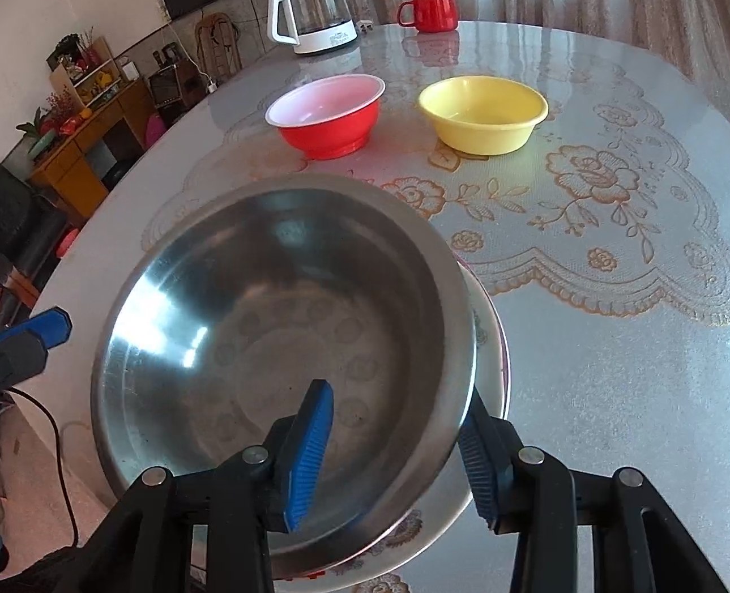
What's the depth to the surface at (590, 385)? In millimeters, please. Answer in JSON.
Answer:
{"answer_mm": 148}
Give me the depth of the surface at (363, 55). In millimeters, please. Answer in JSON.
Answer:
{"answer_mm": 500}
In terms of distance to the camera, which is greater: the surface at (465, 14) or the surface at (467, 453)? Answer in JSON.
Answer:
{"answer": "surface at (465, 14)"}
